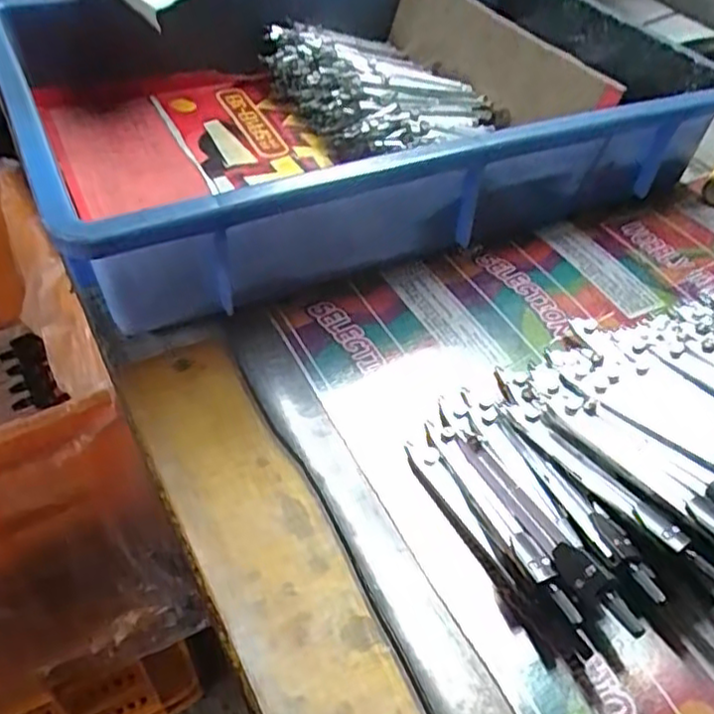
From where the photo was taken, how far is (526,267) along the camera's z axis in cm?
40.9

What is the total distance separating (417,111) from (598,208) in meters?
0.139

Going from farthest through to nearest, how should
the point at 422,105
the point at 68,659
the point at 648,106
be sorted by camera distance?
1. the point at 68,659
2. the point at 422,105
3. the point at 648,106

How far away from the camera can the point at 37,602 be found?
575 mm

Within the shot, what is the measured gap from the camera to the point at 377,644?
0.252m

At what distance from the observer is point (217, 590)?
0.264m

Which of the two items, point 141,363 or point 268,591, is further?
point 141,363

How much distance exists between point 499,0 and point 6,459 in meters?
0.533

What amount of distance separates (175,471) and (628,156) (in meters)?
0.334

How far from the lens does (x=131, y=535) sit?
0.585 meters

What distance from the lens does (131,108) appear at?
1.552 ft

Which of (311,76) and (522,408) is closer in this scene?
(522,408)

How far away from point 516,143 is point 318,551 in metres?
0.236

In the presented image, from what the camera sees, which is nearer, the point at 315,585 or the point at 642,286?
the point at 315,585

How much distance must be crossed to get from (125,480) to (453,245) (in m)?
0.326

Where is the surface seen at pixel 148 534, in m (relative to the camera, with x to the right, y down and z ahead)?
(-0.180, 0.154, 0.591)

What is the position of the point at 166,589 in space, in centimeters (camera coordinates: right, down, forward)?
(-17.1, 20.9, 61.2)

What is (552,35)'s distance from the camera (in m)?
0.564

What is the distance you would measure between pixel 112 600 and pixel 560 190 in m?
0.504

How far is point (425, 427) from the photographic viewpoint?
0.325 meters

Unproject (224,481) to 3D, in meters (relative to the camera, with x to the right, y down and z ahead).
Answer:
(-0.058, 0.055, 0.299)

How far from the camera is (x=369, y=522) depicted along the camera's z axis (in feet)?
0.934

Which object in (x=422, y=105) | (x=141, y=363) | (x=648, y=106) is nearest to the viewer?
(x=141, y=363)
